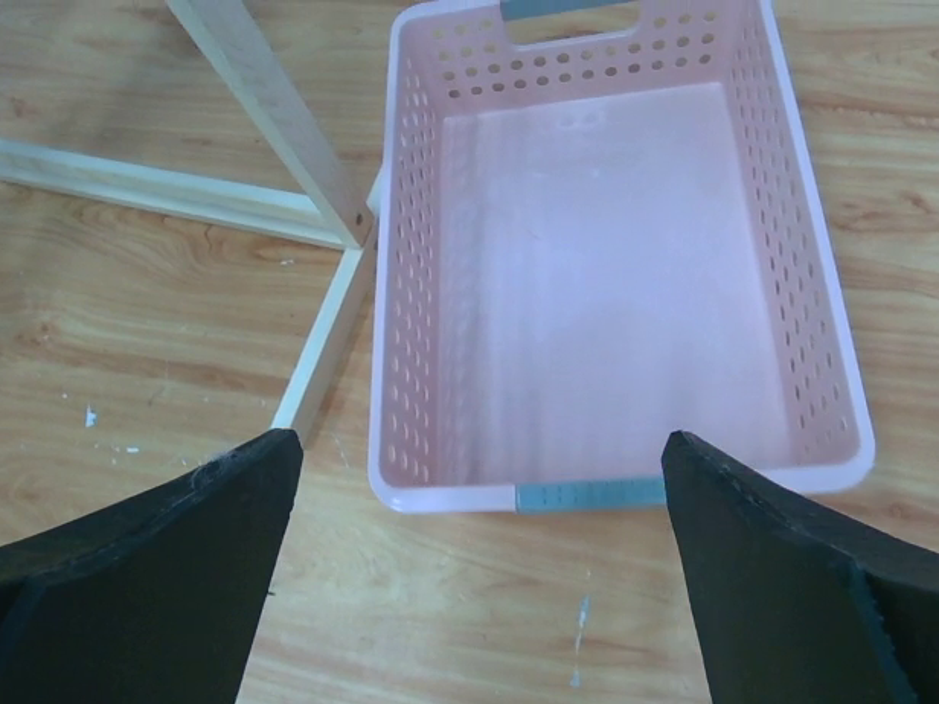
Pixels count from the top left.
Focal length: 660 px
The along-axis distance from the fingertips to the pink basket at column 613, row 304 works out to 19.3 centimeters.
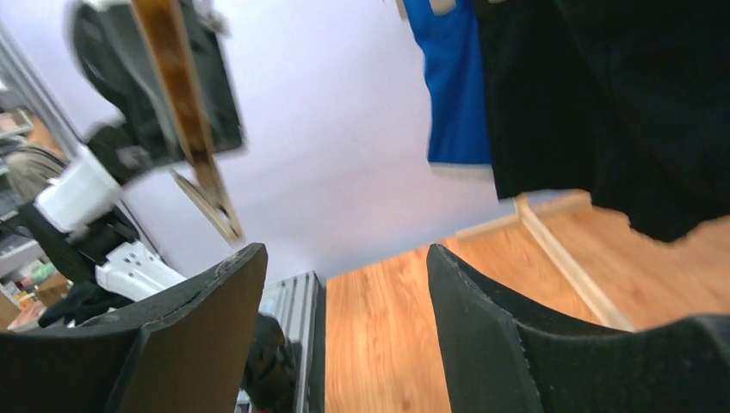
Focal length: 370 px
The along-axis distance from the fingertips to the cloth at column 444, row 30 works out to 24.1 centimeters.
